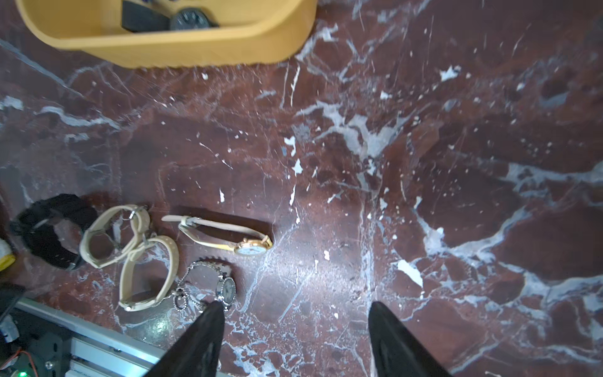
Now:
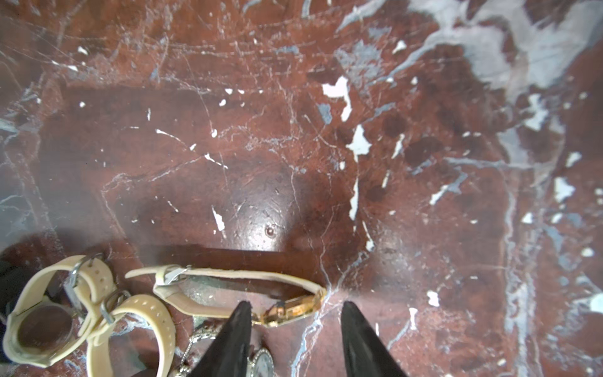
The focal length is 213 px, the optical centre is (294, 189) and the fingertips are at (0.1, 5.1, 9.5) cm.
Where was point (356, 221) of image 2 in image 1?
[292, 207]
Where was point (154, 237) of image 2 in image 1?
[183, 200]
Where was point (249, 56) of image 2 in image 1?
[253, 119]
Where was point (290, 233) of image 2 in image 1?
[258, 208]
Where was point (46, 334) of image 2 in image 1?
[98, 250]
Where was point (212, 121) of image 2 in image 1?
[230, 144]
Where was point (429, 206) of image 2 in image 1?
[327, 204]
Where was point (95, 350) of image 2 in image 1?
[129, 264]
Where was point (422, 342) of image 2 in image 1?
[320, 282]
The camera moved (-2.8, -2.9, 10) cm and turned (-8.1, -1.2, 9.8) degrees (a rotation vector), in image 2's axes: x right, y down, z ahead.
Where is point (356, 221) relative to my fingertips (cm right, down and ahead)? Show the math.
Same point in image 1: (292, 207)
Lens distortion: small
Corrected for the turn = (292, 207) rotated by (8.1, 1.2, -9.8) degrees = (297, 177)
Parallax in x = 297 − 356 = -59 px
Pixels from centre = 297 − 294 = 3 px
Depth = (focal length × move right − pixels from centre × move ahead) / parallax = (213 × (-2.8) − 3 × 10) / (-59) = (-596.4 − 30) / (-59) = -626.4 / (-59) = 10.6 cm
Right of the camera = (x − centre x) × depth / focal length = (356 − 294) × 10.6 / 213 = 3.1 cm
Down from the camera = (y − centre y) × depth / focal length = (221 − 189) × 10.6 / 213 = 1.6 cm
From the fingertips = (right, down, depth) − fingertips = (3.1, 1.6, 10.6) − (0.1, 5.1, 9.5) = (3.0, -3.5, 1.1) cm
Would closing now pinch that exact spot? no
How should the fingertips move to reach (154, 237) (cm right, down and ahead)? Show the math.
Same point in image 1: (183, 200)
Lens distortion: small
Corrected for the turn = (183, 200) rotated by (8.1, 1.2, -9.8) degrees = (190, 188)
Parallax in y = 188 − 237 = -49 px
Pixels from centre = 188 − 189 = -1 px
Depth = (focal length × move down − pixels from centre × move ahead) / parallax = (213 × (-2.9) − (-1) × 10) / (-49) = (-617.7 − (-10)) / (-49) = -607.7 / (-49) = 12.4 cm
Right of the camera ≈ -8.1 cm
Down from the camera ≈ 2.6 cm
From the fingertips = (right, down, depth) − fingertips = (-8.1, 2.6, 12.4) − (0.1, 5.1, 9.5) = (-8.2, -2.5, 2.9) cm
Would closing now pinch that exact spot? no
